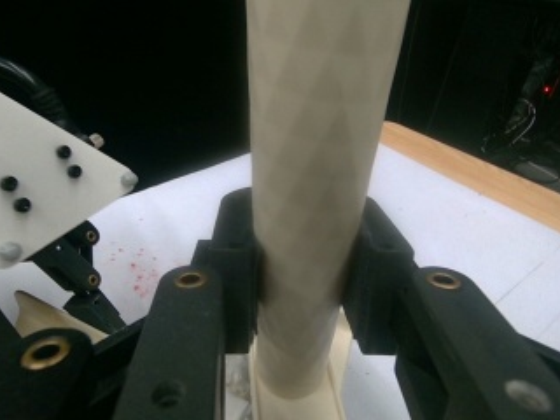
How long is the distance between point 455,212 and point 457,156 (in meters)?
0.15

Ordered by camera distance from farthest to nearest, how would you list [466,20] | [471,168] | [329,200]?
1. [466,20]
2. [471,168]
3. [329,200]

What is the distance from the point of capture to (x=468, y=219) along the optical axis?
13.49 inches

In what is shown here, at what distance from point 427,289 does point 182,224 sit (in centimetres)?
28.2

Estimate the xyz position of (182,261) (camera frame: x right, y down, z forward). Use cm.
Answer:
(-7.5, 4.0, 29.2)

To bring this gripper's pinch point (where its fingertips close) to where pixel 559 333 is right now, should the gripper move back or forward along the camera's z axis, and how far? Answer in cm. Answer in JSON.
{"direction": "forward", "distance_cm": 13.8}

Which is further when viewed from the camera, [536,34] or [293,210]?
[536,34]

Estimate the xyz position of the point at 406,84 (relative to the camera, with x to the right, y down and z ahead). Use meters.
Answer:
(0.430, -0.426, 1.309)

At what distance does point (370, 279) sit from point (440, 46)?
1.37m

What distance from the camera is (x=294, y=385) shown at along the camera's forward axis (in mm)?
121

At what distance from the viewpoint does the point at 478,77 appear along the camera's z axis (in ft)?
4.34

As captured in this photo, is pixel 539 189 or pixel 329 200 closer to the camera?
pixel 329 200

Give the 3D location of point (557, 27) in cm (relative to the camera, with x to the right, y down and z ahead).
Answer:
(108.8, -71.9, 153.3)

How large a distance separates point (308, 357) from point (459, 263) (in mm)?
232

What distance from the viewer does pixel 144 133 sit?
2.463 feet

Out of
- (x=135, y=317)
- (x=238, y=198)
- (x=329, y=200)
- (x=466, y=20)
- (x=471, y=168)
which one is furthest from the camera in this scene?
(x=466, y=20)

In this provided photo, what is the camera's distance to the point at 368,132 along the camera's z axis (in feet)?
0.21

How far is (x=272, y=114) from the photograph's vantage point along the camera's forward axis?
63mm

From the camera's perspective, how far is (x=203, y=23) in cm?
71.6

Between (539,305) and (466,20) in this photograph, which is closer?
(539,305)

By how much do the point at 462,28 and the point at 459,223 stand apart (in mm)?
1121

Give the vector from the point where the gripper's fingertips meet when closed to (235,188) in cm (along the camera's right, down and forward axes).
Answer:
(-4.9, -2.8, 26.4)

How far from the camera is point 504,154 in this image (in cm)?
169.5

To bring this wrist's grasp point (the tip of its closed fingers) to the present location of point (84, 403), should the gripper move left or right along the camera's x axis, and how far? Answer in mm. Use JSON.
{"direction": "left", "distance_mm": 33}

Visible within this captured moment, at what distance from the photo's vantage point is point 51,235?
0.12 meters

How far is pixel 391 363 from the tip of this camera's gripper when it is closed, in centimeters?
15.8

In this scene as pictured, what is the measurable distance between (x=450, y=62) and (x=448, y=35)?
8.9cm
